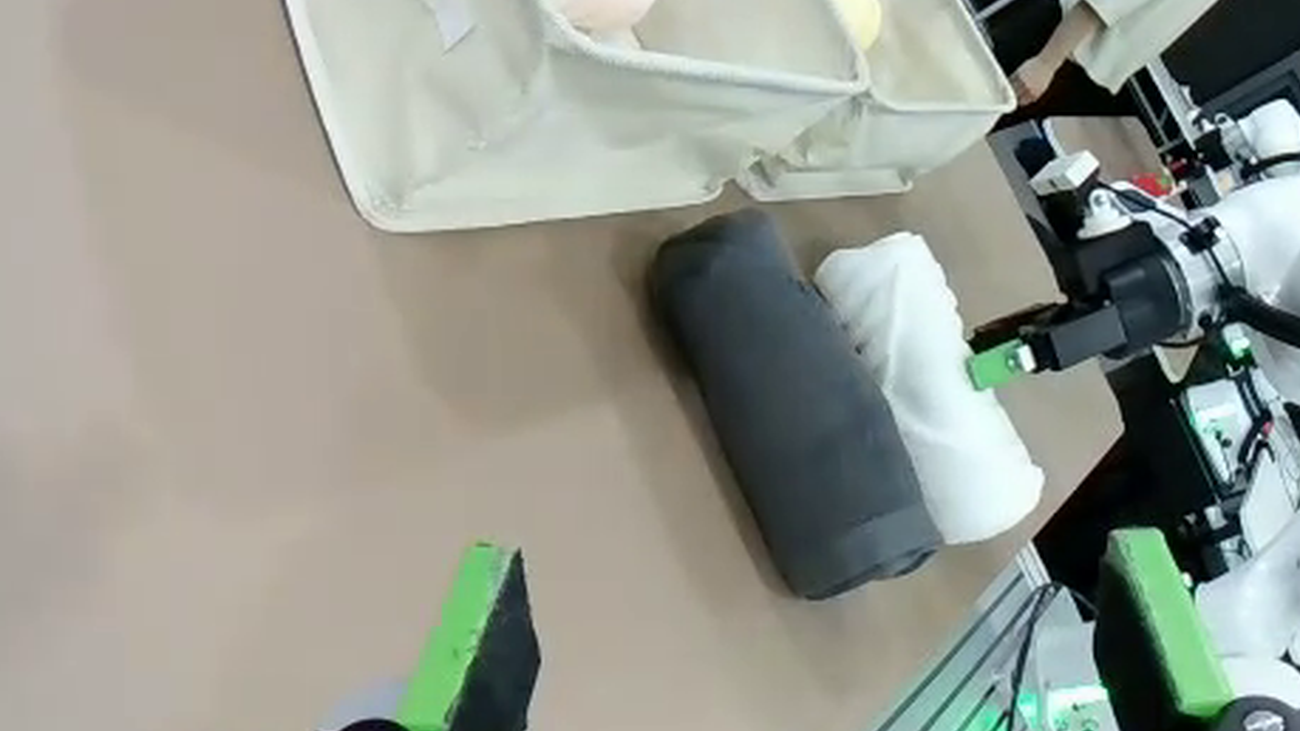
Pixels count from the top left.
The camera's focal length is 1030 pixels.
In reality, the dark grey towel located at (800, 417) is 8 cm wide.
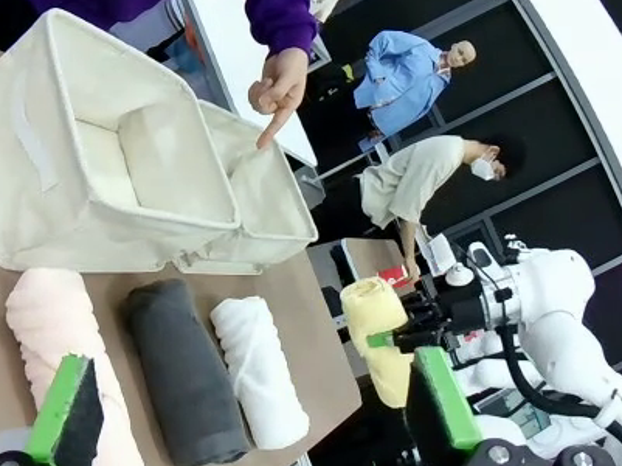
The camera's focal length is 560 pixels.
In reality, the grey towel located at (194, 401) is 9 cm wide.
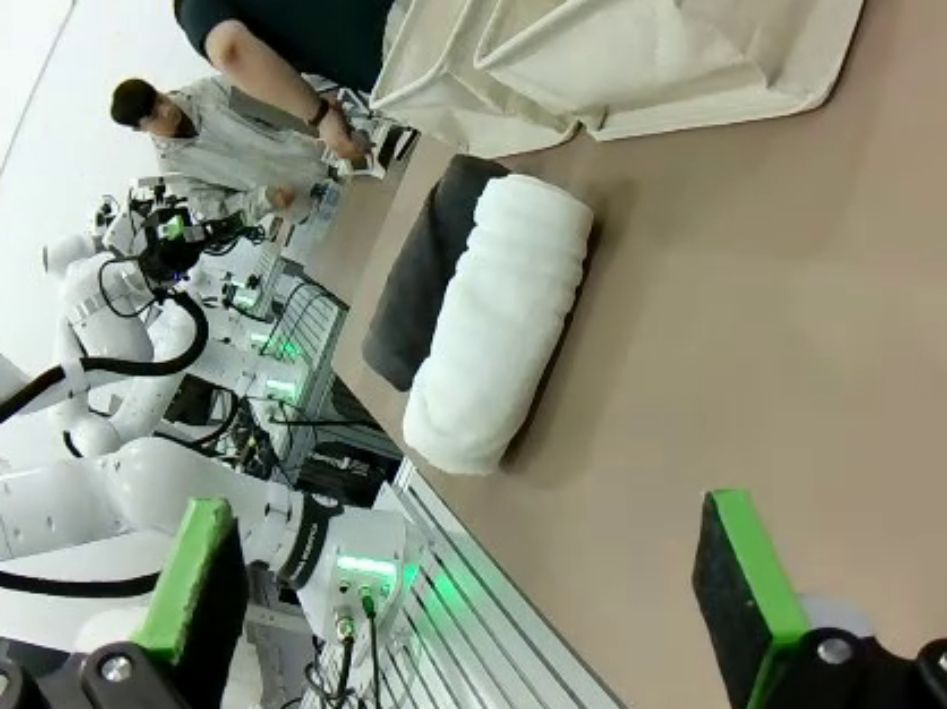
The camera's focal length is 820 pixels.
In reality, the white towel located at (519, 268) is 8 cm wide.
